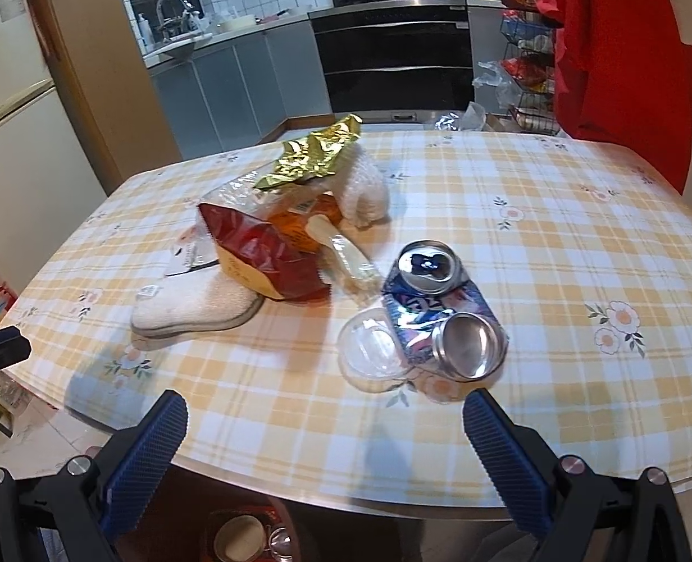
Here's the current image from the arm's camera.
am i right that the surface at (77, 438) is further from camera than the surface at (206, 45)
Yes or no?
No
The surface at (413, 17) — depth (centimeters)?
About 145.3 cm
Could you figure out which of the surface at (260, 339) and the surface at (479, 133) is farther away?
The surface at (479, 133)
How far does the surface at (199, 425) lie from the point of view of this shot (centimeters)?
About 23.7 cm
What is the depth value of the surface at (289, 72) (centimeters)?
About 188.8 cm
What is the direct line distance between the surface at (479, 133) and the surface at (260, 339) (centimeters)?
About 51.3 cm
